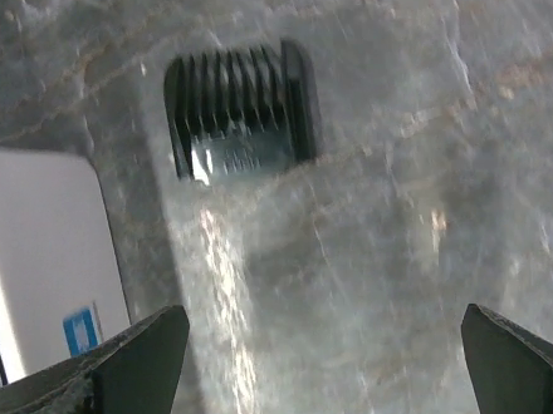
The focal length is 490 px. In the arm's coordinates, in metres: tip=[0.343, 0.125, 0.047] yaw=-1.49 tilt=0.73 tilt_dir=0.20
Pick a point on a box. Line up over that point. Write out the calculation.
Box: at (27, 294)
Where the gripper would land: (335, 293)
Gap right in the picture ≈ -0.083 m
Gap up in the picture ≈ 0.011 m
Picture right, in the arm's axes = (cos(yaw), sin(yaw)) = (cos(-1.49), sin(-1.49)) = (0.081, -0.997)
Picture up, in the arm's axes = (-sin(yaw), cos(yaw)) = (0.997, 0.081)
Move = gap right × picture right + gap up × picture up = -0.083 × (0.081, -0.997) + 0.011 × (0.997, 0.081) = (0.004, 0.084) m
New position = tip + move = (0.343, 0.125) + (0.004, 0.084) = (0.347, 0.209) m
Distance to move = √(0.004² + 0.084²) = 0.084 m
Lined up before the move (within 0.02 m)? 0.084 ≥ 0.02, so no
